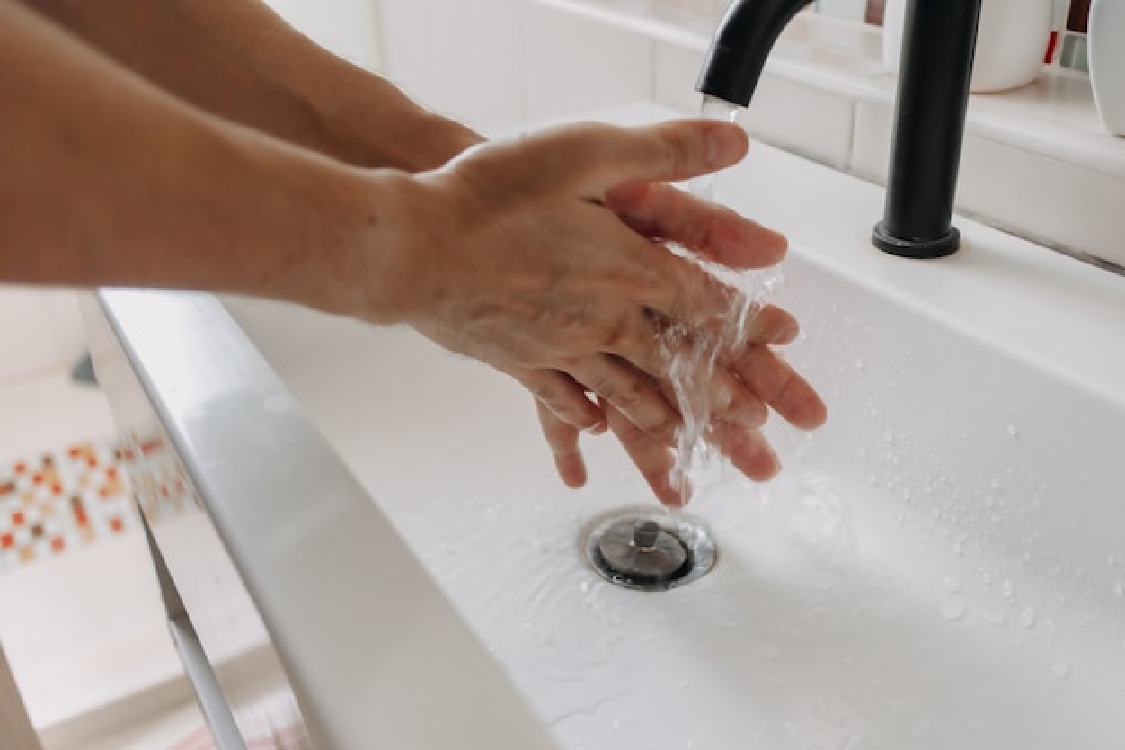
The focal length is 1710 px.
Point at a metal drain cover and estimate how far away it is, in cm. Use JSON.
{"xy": [649, 551], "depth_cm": 92.3}
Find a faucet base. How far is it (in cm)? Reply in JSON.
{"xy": [915, 243], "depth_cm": 90.2}
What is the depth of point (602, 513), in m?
0.962
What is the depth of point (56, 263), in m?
0.604
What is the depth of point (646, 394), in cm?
84.9
